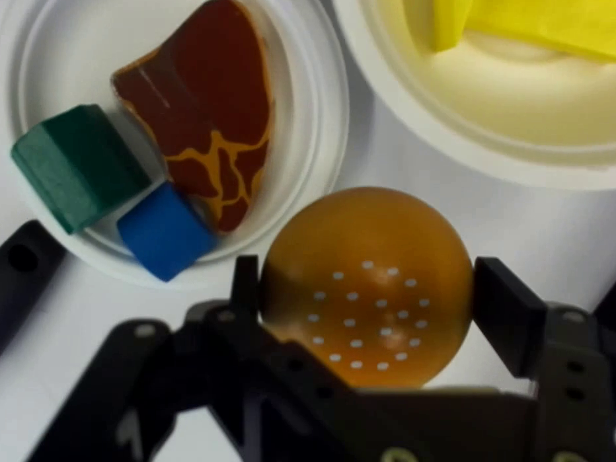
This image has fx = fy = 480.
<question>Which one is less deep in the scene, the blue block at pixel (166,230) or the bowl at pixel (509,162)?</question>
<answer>the bowl</answer>
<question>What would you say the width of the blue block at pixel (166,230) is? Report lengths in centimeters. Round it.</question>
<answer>3 cm</answer>
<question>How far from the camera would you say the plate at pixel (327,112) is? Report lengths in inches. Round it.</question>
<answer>7 in</answer>
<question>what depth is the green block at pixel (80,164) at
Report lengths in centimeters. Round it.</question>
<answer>18 cm</answer>
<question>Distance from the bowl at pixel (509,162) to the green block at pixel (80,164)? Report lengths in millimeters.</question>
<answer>157 mm</answer>
